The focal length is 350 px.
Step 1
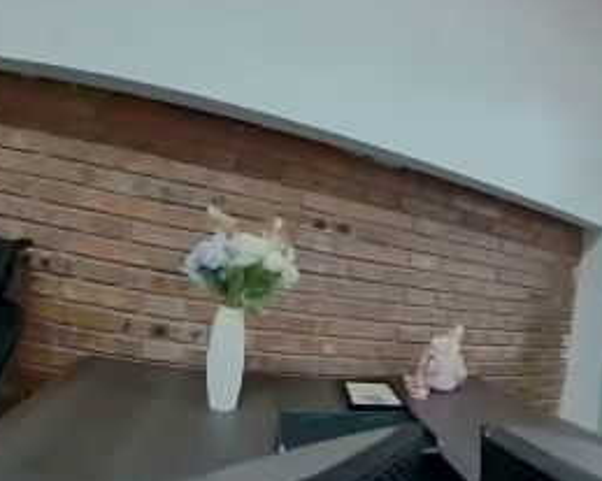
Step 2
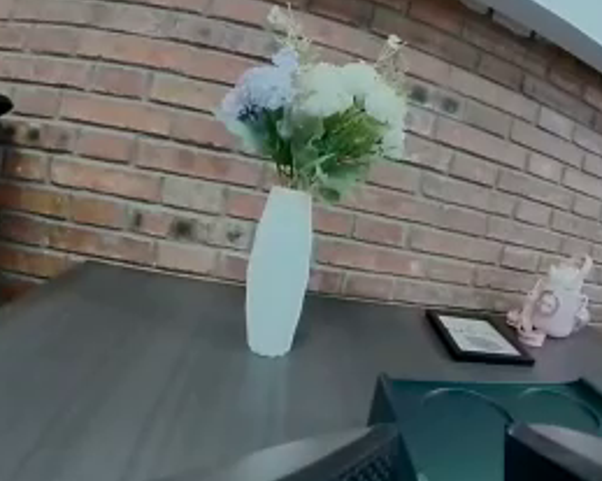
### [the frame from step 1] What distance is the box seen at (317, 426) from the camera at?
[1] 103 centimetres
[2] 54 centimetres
[2] 54 centimetres

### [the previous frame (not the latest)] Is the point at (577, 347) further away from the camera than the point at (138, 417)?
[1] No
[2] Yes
[2] Yes

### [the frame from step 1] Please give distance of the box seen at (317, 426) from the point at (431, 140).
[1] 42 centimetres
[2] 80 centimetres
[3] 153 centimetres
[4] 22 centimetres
[2] 80 centimetres

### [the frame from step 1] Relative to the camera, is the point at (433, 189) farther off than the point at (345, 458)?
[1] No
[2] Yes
[2] Yes

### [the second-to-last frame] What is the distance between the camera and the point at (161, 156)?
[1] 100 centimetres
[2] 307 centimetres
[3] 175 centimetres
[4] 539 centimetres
[1] 100 centimetres

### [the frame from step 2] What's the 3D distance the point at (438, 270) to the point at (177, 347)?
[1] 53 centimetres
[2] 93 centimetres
[1] 53 centimetres

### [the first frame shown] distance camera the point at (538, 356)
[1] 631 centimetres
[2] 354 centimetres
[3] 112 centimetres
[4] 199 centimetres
[3] 112 centimetres

